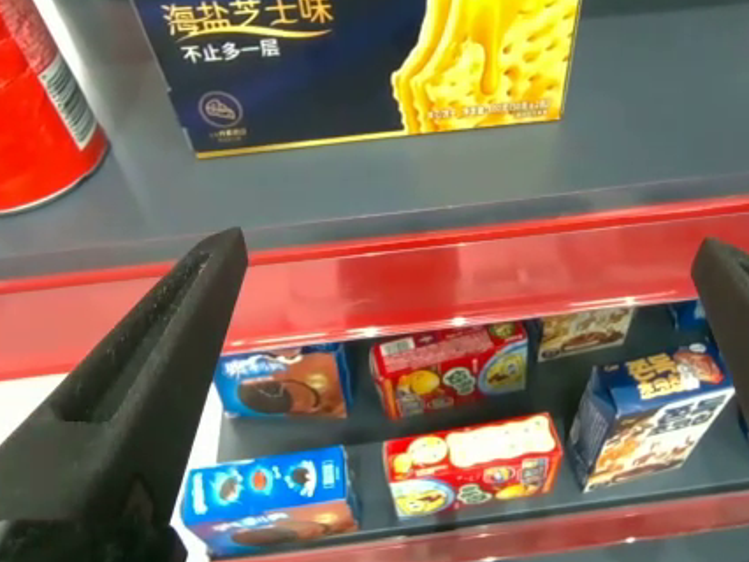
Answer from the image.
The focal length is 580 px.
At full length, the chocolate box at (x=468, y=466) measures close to 14.1 cm.
